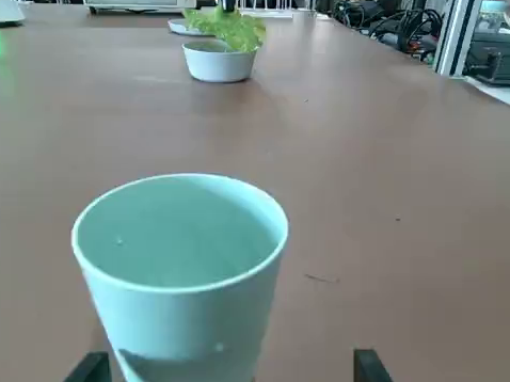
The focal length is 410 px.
Prompt: What's the distance from the claw tips to the pale mint-green cup near (180,296), in centimeters? A rough figure will do. Number only.
Response: 5

